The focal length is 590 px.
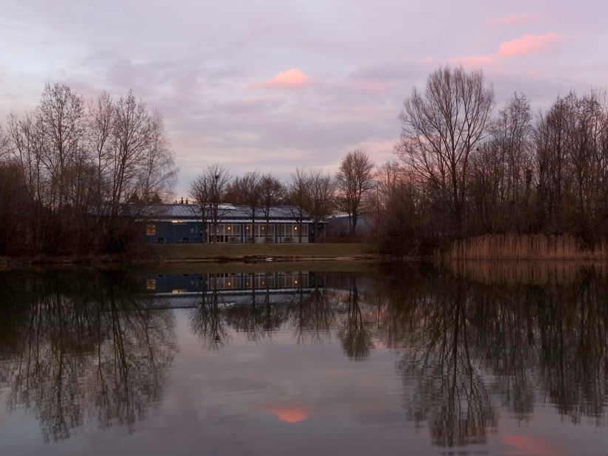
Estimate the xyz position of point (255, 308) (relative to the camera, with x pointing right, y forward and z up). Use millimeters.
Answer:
(-1288, 15773, -2128)

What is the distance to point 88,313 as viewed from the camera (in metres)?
14.3

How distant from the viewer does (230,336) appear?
11.3 meters

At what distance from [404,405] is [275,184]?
7055 centimetres

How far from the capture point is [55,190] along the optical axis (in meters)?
39.5

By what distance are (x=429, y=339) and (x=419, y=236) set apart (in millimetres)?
31501

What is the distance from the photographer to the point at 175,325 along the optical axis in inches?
504

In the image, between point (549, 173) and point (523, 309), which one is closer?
point (523, 309)

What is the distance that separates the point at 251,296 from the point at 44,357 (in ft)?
33.4

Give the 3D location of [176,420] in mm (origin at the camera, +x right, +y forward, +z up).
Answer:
(-1286, 5990, -1940)

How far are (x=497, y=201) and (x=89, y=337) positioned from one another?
33287 millimetres

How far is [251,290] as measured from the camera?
21.5 m

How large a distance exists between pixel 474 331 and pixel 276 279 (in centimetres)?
1649

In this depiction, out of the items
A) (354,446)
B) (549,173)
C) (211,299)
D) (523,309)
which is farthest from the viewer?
(549,173)

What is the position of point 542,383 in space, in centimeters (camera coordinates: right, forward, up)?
(291, 718, -190)

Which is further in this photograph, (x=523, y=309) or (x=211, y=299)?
(x=211, y=299)

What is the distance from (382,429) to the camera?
18.4ft

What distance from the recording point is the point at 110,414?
631 cm

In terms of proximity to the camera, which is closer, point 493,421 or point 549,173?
point 493,421

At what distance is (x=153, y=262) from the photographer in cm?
4183

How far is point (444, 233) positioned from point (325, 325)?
93.6 ft

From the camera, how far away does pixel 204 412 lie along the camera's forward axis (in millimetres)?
6266

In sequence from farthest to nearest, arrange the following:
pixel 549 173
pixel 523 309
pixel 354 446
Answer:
pixel 549 173
pixel 523 309
pixel 354 446
